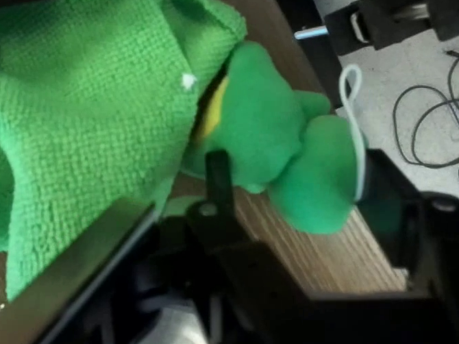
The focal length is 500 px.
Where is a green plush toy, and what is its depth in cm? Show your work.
Position in the image: (271, 123)
Edge pixels: (208, 101), (359, 179)
Size in the image = sqrt((359 - 208)^2 + (179 - 101)^2) = 170 px
Physical size: about 5.9 cm
Depth = focal length * physical size / size in the image = 500 * 5.9 / 170 = 17.4 cm
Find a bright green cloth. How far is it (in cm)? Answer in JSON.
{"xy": [21, 105], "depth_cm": 16.6}
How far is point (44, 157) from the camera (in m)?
0.160
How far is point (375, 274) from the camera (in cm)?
21.4
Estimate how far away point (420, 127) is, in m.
0.944
